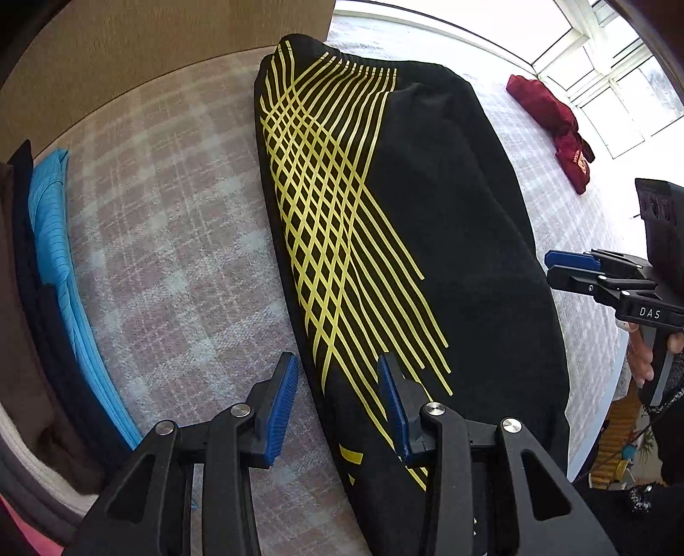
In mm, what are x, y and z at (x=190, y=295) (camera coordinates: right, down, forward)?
(-86, 4, 135)

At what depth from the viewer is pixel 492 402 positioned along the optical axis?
0.540 feet

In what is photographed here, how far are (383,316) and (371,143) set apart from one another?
0.422ft

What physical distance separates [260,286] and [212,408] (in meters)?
0.08

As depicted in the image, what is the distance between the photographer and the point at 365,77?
195 mm

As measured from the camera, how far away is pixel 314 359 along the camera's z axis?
0.473 ft

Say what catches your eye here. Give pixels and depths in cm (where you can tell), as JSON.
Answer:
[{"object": "red garment", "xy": [556, 124]}, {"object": "pink checked cloth", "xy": [171, 240], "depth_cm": 13.7}]

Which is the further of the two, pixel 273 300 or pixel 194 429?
pixel 273 300

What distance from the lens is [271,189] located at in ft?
0.51

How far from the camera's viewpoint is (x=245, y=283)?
0.475ft

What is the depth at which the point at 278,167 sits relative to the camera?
0.517 ft

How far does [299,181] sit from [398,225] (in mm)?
72

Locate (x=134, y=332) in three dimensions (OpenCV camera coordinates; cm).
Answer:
(-12.2, 2.6, 12.0)

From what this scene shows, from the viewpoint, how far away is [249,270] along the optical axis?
0.15m

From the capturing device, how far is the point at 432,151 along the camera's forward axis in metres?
0.19

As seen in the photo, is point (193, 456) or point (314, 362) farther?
point (314, 362)

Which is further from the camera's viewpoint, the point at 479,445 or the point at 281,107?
the point at 281,107

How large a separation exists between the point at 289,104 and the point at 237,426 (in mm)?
216
